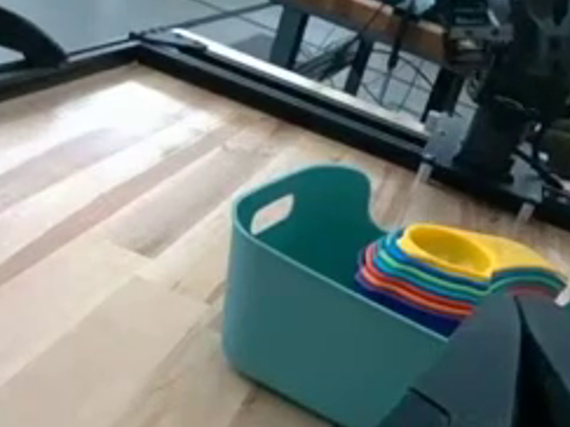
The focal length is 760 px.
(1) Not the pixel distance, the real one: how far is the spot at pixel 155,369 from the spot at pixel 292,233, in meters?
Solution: 0.112
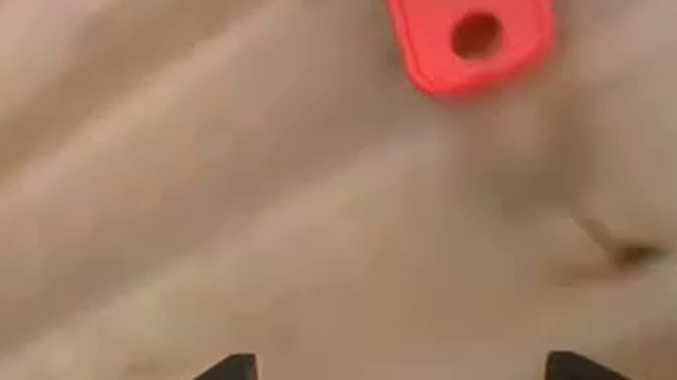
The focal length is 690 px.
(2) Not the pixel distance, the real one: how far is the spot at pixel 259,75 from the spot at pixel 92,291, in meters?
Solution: 0.075
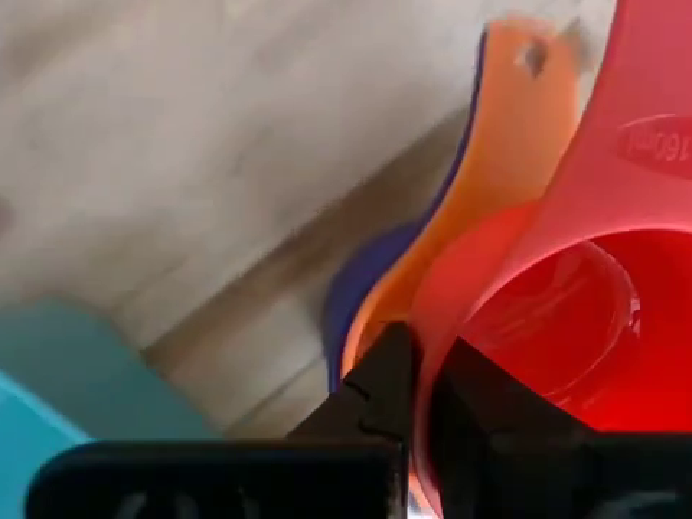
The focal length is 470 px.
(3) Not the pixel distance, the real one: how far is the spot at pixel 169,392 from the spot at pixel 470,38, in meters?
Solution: 0.173
